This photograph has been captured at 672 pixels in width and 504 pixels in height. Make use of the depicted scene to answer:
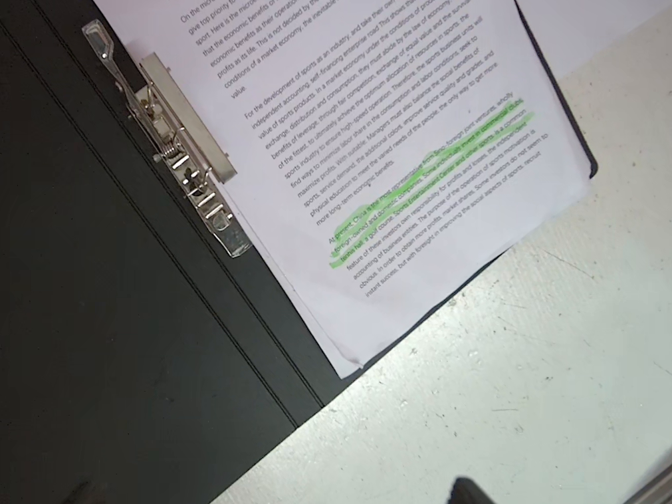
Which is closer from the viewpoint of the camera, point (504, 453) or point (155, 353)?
point (155, 353)

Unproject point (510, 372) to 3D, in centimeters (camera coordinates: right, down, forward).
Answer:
(11.5, 7.6, 32.5)

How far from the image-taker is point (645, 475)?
37.1 cm

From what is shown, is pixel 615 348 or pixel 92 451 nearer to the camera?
pixel 92 451

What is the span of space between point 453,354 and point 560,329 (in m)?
0.08

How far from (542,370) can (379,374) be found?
0.12 meters

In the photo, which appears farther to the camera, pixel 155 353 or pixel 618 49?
pixel 618 49

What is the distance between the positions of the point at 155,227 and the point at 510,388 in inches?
10.01

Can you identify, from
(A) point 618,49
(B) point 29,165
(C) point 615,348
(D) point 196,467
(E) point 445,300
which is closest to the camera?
(B) point 29,165

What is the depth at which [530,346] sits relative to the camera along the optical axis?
12.89 inches

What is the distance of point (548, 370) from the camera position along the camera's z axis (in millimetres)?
334

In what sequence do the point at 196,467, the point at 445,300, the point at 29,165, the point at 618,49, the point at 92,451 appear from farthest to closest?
the point at 618,49 → the point at 445,300 → the point at 196,467 → the point at 92,451 → the point at 29,165

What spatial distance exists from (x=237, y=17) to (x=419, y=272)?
17.7 centimetres

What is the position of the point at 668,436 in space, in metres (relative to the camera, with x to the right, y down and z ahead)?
(0.242, 0.129, 0.374)

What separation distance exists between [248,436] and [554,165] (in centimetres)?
25.5

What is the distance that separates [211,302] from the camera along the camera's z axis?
0.25 meters

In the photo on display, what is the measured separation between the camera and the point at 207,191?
244 millimetres

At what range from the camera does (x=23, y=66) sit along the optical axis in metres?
0.21

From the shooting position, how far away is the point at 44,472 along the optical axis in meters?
0.23

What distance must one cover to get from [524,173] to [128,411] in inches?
11.05

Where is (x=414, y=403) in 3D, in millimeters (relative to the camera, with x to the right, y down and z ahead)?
(49, 93, 303)

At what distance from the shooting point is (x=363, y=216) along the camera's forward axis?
10.90 inches

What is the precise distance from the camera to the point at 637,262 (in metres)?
0.35
